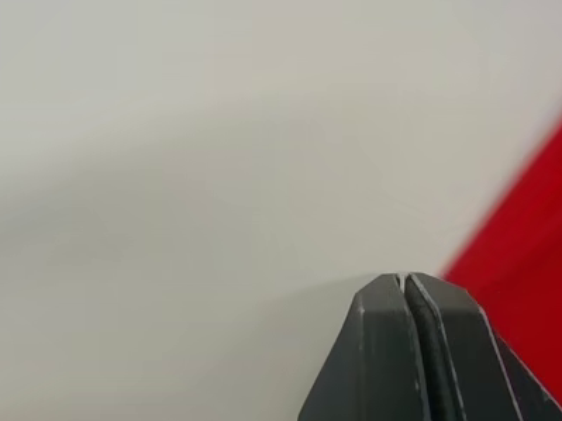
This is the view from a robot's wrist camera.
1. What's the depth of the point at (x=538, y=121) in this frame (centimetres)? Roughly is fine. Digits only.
10
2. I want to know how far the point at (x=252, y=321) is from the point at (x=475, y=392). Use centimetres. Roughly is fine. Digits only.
5
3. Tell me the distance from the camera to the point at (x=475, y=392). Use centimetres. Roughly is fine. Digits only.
6
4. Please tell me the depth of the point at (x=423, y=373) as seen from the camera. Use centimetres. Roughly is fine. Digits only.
6
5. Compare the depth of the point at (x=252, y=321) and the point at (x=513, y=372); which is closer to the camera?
point at (x=513, y=372)
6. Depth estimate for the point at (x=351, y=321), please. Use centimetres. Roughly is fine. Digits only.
7
